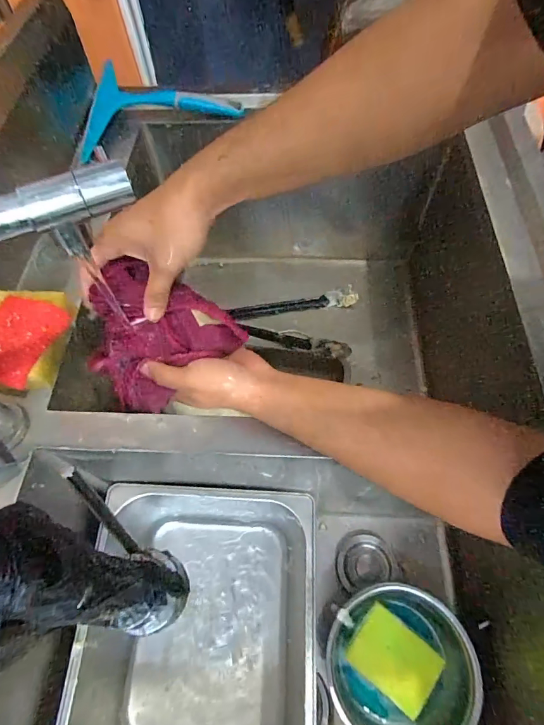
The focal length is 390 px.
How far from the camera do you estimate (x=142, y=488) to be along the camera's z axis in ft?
1.644

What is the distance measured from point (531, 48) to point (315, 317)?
59.5 cm

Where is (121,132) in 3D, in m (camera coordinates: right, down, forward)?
(-0.239, -0.359, 0.631)

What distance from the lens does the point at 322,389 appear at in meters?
0.357

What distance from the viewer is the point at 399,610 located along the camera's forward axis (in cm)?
54.3

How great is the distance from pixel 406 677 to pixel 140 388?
0.494 metres

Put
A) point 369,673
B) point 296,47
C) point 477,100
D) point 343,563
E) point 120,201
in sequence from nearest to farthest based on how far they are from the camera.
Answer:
point 120,201, point 477,100, point 369,673, point 343,563, point 296,47

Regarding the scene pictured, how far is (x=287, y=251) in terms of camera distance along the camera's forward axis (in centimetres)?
89.5

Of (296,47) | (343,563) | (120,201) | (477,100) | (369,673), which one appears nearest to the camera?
(120,201)

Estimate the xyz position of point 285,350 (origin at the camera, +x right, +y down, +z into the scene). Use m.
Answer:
(0.023, -0.017, 0.718)

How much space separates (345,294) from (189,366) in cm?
53.6

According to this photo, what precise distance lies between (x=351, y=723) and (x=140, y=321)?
0.515 m

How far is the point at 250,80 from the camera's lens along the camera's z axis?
3.755 ft

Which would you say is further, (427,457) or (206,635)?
(206,635)

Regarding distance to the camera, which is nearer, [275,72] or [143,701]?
[143,701]

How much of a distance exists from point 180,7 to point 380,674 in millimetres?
1383

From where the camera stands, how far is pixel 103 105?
0.617 metres

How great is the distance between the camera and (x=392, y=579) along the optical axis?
564 millimetres

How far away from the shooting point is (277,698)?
20.05 inches

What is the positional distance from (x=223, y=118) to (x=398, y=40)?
44.8 centimetres

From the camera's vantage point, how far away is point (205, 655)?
0.531 m

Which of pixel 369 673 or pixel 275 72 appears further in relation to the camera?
pixel 275 72

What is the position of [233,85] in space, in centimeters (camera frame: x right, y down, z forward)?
(-11.5, -78.4, 115.4)
